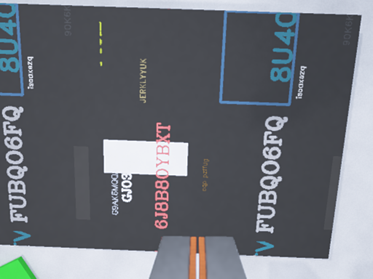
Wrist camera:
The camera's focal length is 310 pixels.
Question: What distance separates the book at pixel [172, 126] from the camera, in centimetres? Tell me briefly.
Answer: The camera is 18.5 cm from the book at pixel [172, 126].

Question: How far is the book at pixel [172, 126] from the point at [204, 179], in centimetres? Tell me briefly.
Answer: It's about 3.8 cm.

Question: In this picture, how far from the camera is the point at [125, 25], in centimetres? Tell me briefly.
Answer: Somewhere near 17.4 cm.

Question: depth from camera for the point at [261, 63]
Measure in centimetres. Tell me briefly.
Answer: Somewhere near 17.7 cm.

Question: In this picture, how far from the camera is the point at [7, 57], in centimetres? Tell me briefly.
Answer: 17.9 cm, roughly.

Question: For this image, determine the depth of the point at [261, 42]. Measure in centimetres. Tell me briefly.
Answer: I'd say 17.5 cm.

